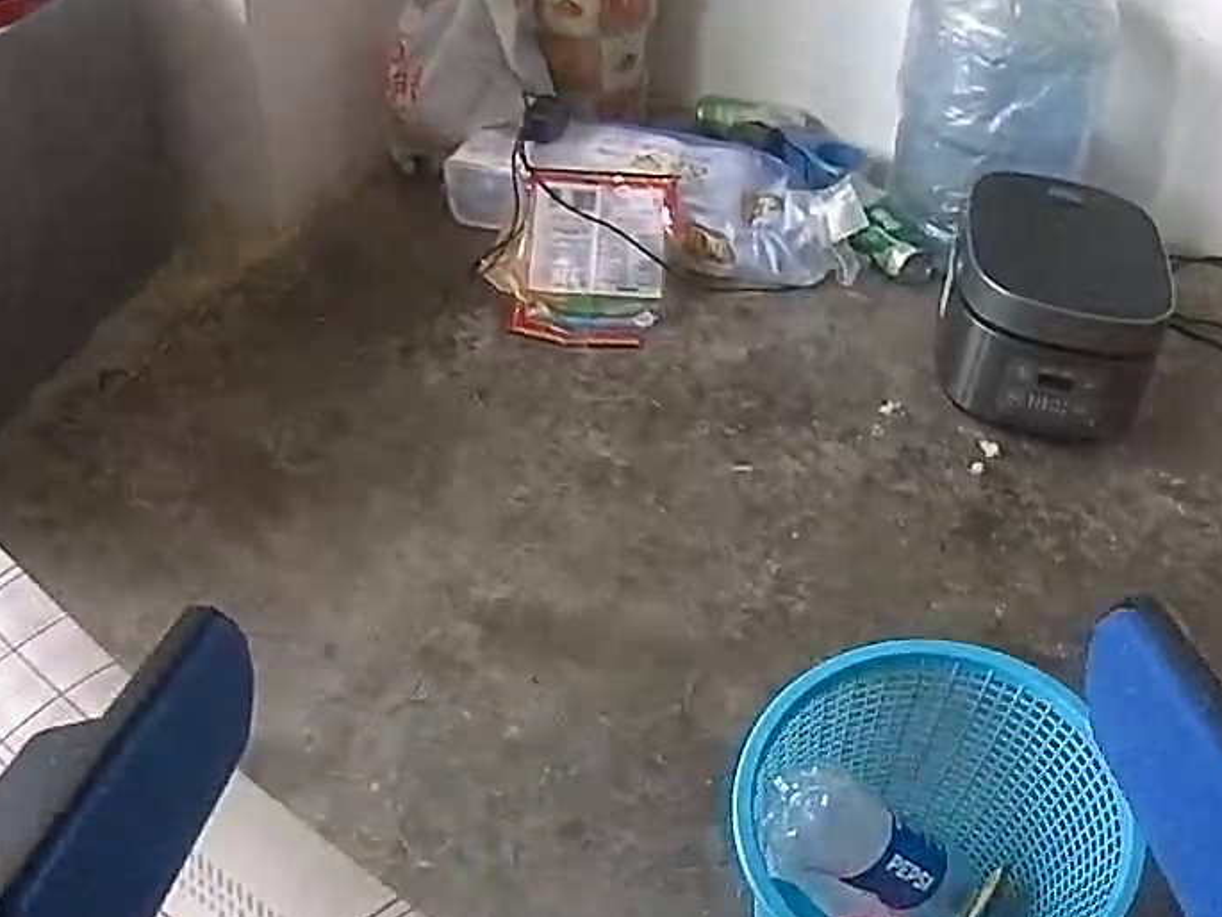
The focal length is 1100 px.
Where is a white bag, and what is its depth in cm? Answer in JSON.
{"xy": [464, 57], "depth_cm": 143.4}
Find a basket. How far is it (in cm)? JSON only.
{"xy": [958, 734], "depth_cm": 70.7}
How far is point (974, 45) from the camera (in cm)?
126.2
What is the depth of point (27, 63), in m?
1.00
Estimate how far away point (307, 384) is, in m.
1.17
